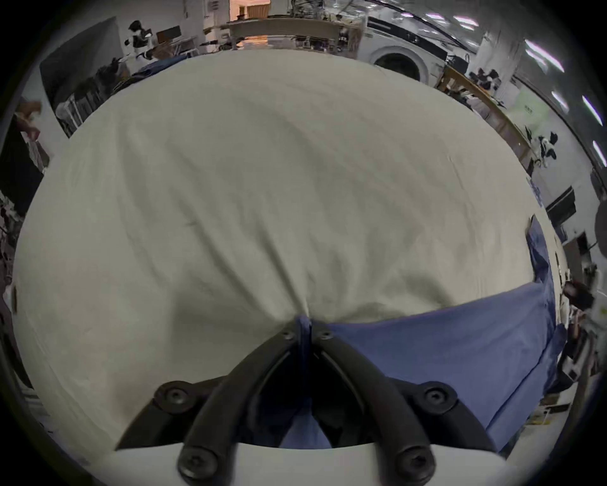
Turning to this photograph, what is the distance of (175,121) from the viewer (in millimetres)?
139

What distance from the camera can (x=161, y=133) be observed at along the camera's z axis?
131mm

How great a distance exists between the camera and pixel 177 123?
0.451 feet

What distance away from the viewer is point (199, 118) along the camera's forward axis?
142 mm

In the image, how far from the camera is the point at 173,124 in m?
0.137
